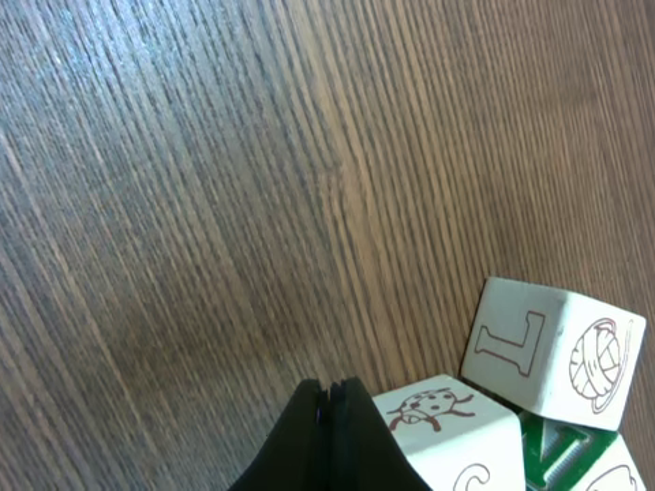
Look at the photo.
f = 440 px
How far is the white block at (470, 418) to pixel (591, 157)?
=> 9.6 cm.
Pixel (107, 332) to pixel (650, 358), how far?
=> 17.8 cm.
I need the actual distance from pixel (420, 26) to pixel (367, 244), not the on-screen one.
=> 6.0 cm.
